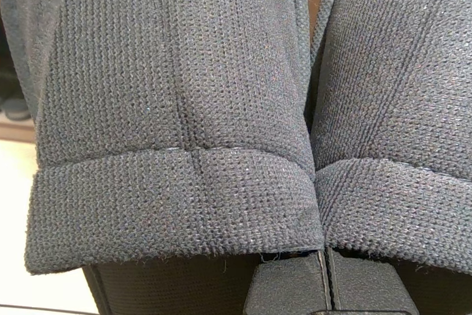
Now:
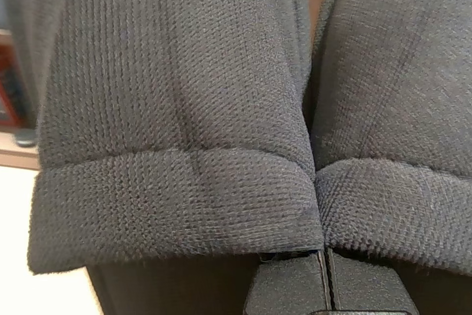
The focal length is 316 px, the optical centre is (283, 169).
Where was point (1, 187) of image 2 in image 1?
out of view
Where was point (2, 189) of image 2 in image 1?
out of view
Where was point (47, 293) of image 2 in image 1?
[11, 266]
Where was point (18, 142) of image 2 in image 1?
out of view
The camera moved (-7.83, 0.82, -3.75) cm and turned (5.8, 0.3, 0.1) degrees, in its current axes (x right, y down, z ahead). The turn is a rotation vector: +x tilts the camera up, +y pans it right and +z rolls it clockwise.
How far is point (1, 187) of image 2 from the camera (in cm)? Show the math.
In image 1: out of view, so can't triangulate
Estimated depth ≈ 90.6 cm
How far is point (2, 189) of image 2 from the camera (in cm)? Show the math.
In image 1: out of view, so can't triangulate
Estimated depth ≈ 90.3 cm
